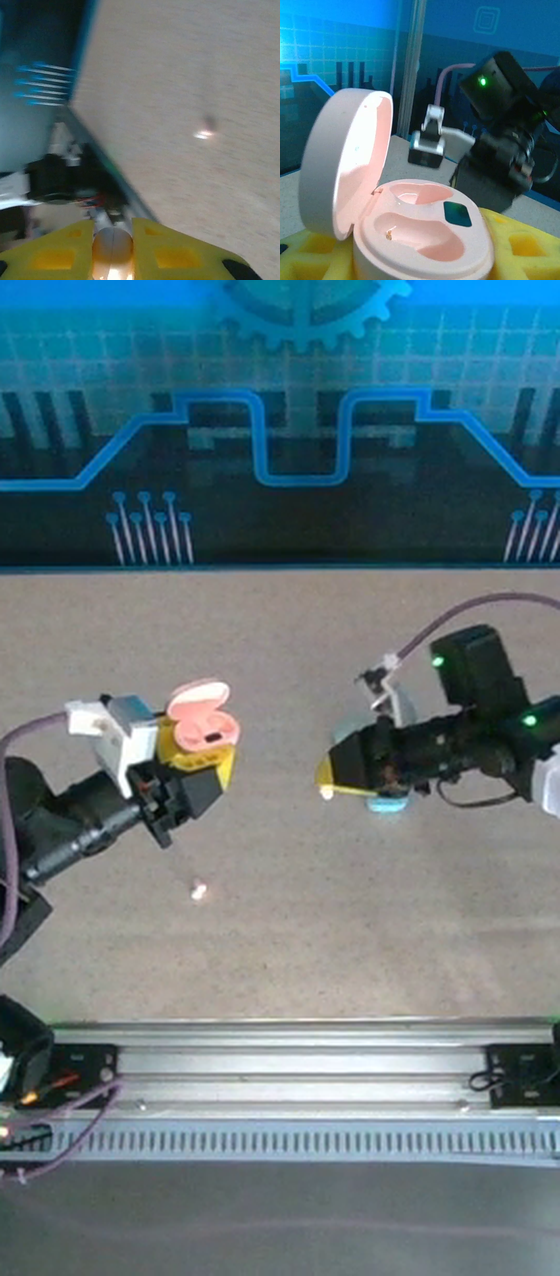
Question: Across and up/down, how far is the pale earbud at pixel <112, 264> from where the TCP is pointing? No need to be exact. Write numbers in words.
Answer: Zero millimetres left, then three millimetres down.

